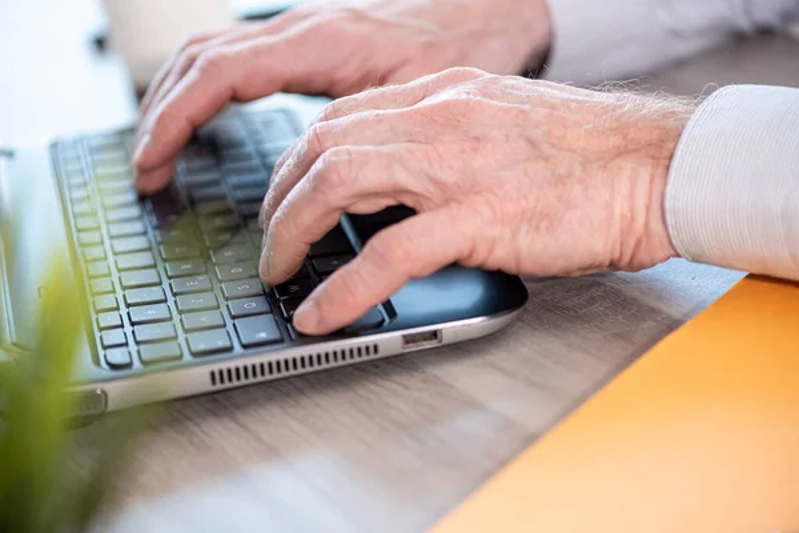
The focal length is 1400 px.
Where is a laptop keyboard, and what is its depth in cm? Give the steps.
Pixel: (187, 245)
Edge pixels: (61, 195), (381, 323)
Size in the image = √((381 − 61)² + (323 − 195)²) = 345 px
Physical size ≈ 12.8 cm
Distance = focal length × physical size / size in the image = 1400 × 12.8 / 345 = 51.9 cm
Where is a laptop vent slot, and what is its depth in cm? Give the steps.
Pixel: (289, 365)
Edge pixels: (211, 379), (378, 349)
Size in the image = √((378 − 211)² + (379 − 349)²) = 170 px
Physical size ≈ 5.5 cm
Distance = focal length × physical size / size in the image = 1400 × 5.5 / 170 = 45.3 cm
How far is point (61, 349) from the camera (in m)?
0.301
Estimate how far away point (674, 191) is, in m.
0.484
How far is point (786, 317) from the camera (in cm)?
48.3
